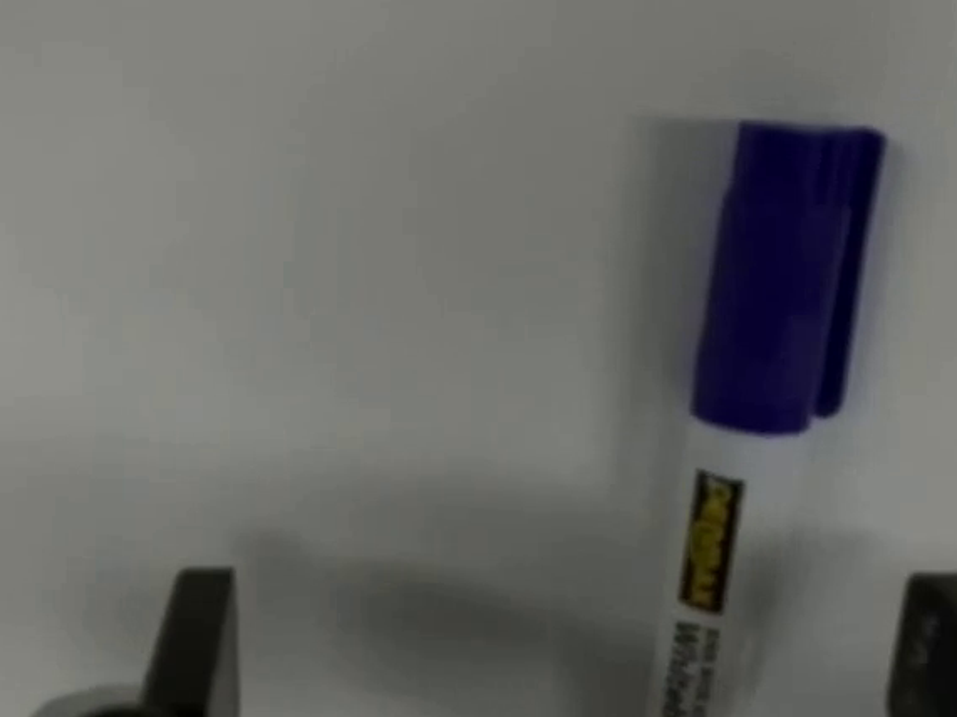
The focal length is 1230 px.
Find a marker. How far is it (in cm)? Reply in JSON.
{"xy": [773, 359], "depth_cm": 15.7}
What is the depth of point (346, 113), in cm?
16.1
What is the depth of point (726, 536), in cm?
16.4
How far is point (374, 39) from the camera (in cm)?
15.8
